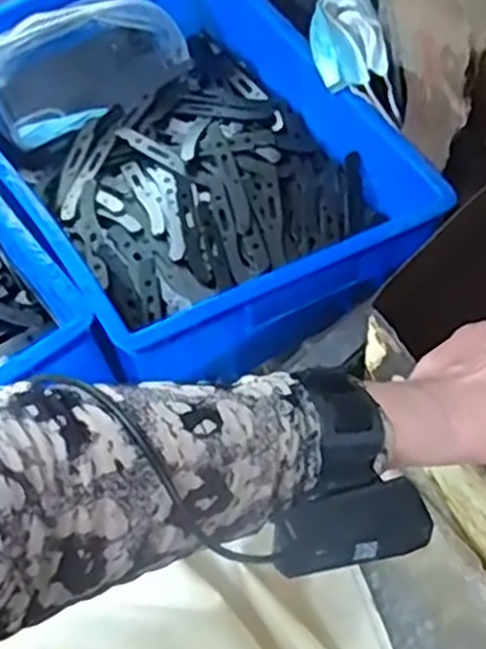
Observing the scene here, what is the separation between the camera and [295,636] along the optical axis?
21.58 inches

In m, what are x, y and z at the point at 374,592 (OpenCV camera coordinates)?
(0.106, 0.215, 0.600)

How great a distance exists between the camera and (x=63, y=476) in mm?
284

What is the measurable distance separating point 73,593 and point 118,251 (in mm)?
458

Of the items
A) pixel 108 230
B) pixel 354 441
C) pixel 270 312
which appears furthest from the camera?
pixel 108 230

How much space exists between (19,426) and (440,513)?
0.36 metres

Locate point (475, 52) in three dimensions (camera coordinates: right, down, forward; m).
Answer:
(0.160, -0.183, 0.542)

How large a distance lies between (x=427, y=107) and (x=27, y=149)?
401 millimetres

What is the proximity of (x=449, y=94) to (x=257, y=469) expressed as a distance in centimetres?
36.1

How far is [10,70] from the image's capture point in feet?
2.58

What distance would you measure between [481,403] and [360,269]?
0.26 meters

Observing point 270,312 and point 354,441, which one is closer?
point 354,441

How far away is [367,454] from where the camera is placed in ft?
1.20

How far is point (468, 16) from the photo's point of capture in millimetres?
525

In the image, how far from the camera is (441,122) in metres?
0.60

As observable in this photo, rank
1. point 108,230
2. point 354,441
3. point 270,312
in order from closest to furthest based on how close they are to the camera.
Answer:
point 354,441 → point 270,312 → point 108,230

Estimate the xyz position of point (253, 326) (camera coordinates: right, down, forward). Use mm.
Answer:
(10, 4, 620)

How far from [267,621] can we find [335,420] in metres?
0.26

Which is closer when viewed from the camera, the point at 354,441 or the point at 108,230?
the point at 354,441

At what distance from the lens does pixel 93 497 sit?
29.1 cm

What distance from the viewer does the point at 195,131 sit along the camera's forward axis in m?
0.80

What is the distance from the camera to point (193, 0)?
0.87 meters
